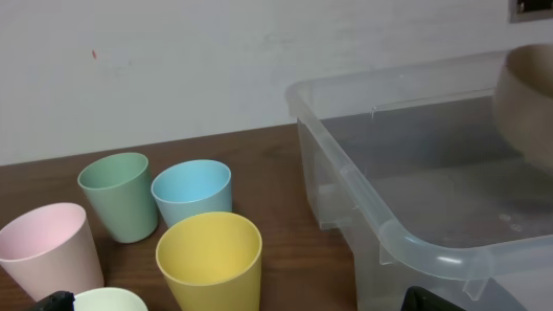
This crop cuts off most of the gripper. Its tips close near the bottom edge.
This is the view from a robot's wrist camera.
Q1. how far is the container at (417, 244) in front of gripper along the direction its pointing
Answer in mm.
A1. 56mm

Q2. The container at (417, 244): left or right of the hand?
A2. right

